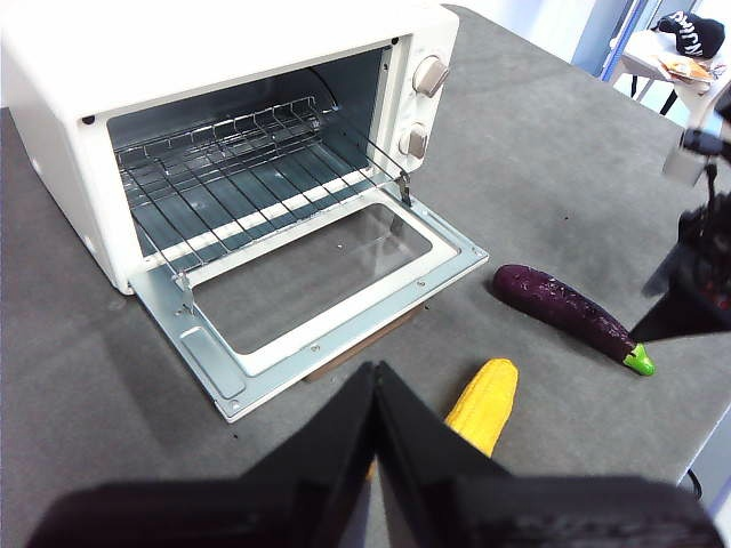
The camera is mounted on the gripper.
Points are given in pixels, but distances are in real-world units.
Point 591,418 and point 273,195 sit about 14.8in from each other.
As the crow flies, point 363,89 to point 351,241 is 6.2in.
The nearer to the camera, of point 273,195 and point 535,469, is point 535,469.
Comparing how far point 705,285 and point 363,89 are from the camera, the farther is point 363,89.
